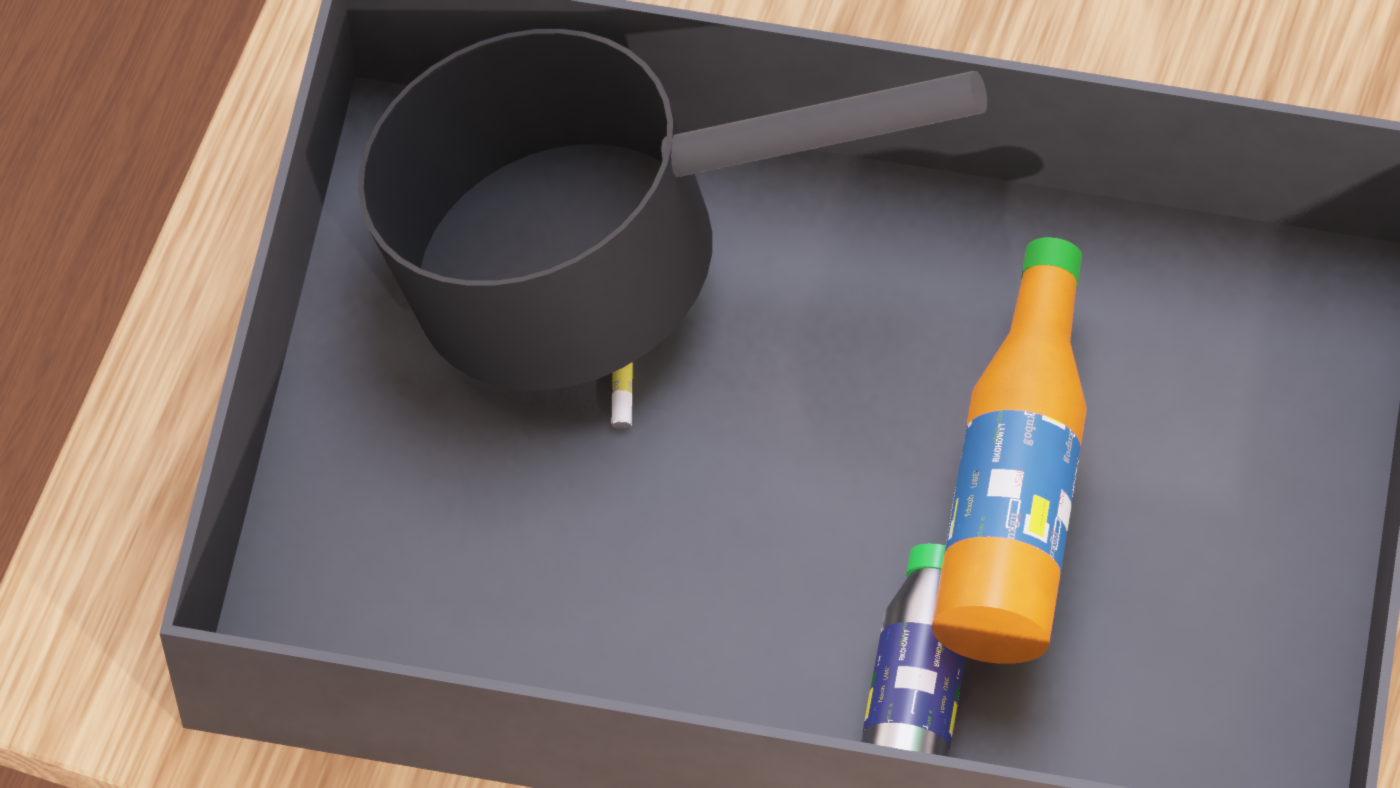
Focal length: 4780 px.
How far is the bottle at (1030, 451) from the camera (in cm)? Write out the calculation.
True span: about 5.9 cm
Edges: (964, 440), (1078, 459)
Span in the image = sqrt((1078 - 964)^2 + (459 - 440)^2) = 116 px
Distance from the camera = focal length * true span / span in the image = 4780 * 5.9 / 116 = 243.1 cm
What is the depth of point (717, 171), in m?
2.61
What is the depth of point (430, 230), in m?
2.58
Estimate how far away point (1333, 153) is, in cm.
251.9
